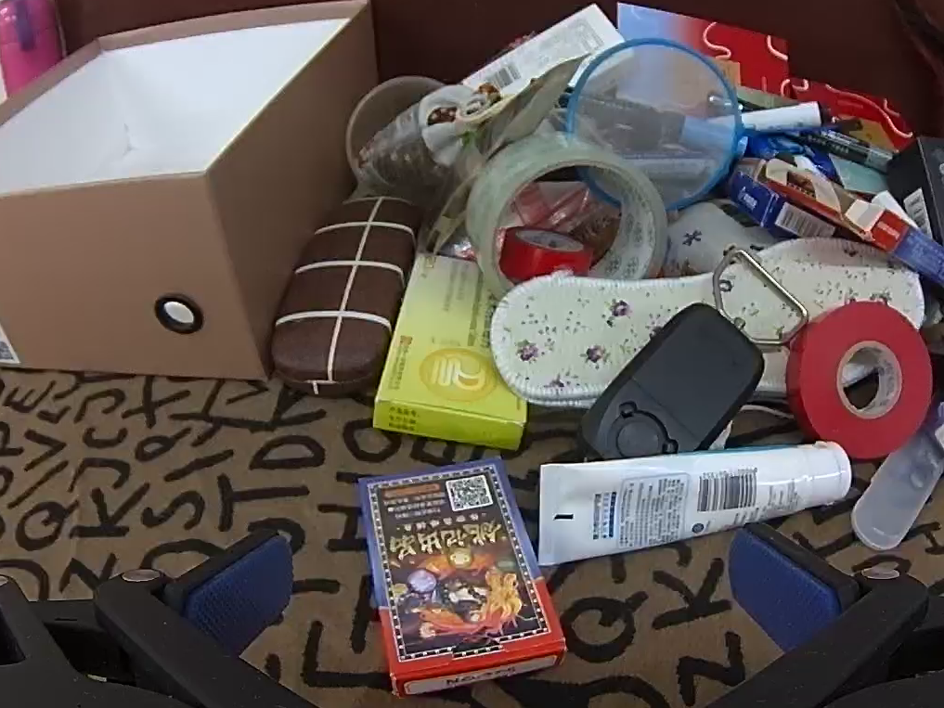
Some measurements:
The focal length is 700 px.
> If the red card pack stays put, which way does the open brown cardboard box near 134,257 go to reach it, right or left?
Right.
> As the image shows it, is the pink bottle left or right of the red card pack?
Left.
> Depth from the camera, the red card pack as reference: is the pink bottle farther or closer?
Farther.
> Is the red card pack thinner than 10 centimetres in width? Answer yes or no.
Yes.
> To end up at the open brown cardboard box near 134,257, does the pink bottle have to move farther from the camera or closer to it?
Closer.
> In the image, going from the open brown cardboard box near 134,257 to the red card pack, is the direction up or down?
Down.
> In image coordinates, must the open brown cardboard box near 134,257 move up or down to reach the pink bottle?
Up.
